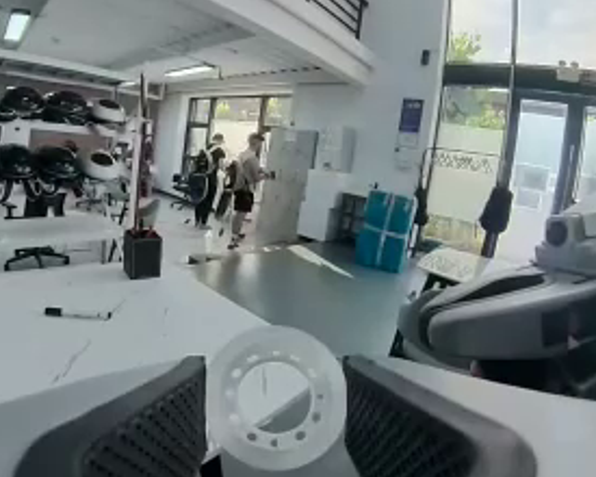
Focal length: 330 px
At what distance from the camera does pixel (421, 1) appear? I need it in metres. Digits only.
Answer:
3.83
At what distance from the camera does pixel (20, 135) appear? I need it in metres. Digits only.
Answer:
4.87
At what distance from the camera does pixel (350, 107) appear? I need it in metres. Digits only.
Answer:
4.67
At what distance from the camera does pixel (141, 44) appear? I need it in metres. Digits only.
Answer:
3.94
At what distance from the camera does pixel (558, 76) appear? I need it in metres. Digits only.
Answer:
3.23
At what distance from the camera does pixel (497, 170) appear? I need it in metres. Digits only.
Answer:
3.87
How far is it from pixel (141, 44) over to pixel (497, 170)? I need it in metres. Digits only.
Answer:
5.24
